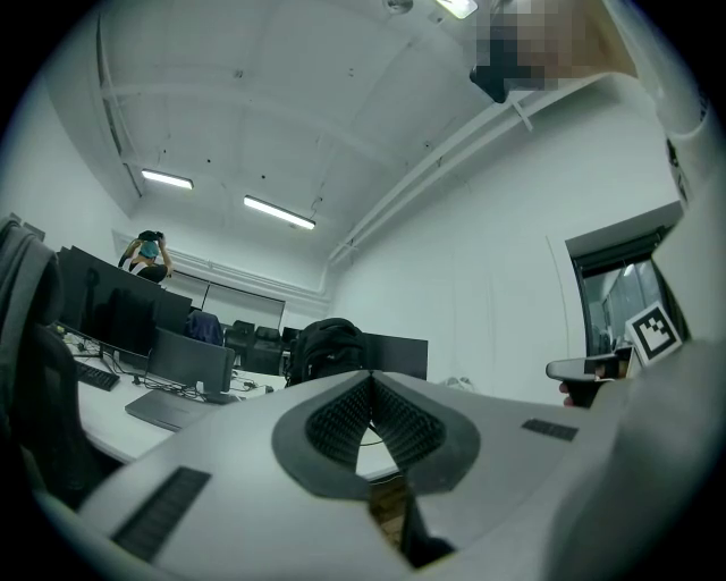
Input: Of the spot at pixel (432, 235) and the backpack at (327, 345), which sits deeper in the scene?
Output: the spot at pixel (432, 235)
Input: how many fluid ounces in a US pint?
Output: 16 fluid ounces
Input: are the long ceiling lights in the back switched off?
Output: no, they're on
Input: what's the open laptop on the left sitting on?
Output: a white desk
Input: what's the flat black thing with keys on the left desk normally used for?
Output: typing on a computer
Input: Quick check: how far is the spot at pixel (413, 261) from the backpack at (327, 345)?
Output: 1.49 m
